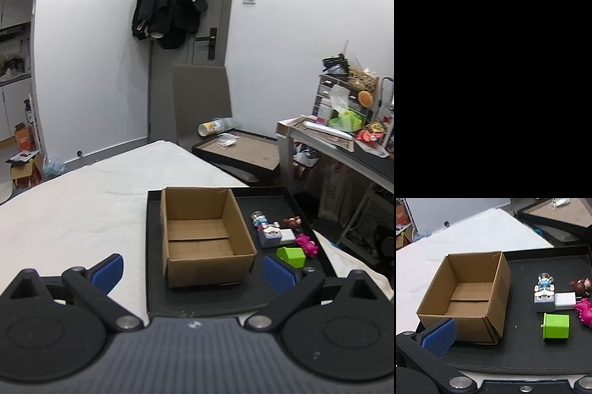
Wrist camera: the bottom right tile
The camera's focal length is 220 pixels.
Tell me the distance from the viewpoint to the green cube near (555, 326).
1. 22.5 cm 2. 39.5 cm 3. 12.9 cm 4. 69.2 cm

2.

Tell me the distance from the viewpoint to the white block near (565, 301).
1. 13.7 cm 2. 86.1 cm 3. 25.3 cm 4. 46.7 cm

4.

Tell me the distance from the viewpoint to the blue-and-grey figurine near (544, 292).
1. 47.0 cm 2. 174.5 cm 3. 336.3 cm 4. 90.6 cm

1.

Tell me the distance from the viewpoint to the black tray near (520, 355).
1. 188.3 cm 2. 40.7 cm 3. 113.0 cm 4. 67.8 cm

2.

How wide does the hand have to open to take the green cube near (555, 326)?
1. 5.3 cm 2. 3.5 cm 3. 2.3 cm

1.

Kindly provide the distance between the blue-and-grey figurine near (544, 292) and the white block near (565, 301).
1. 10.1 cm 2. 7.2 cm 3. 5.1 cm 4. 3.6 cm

3.

